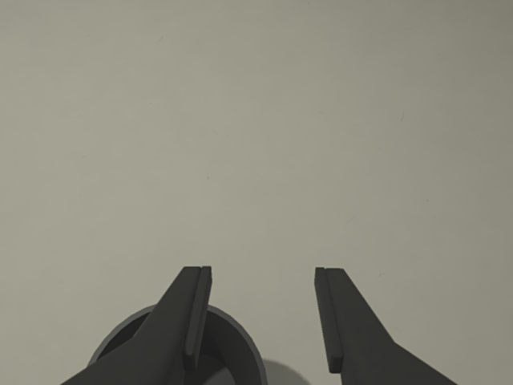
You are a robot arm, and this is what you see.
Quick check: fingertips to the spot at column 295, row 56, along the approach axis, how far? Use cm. The spot at column 295, row 56: 37.8 cm.
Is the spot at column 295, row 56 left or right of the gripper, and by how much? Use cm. Roughly 3.5 cm to the right.
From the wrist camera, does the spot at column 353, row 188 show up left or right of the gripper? The answer is right.
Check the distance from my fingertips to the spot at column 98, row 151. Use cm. 30.7 cm.
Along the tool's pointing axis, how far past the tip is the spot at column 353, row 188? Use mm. Estimated 233 mm.
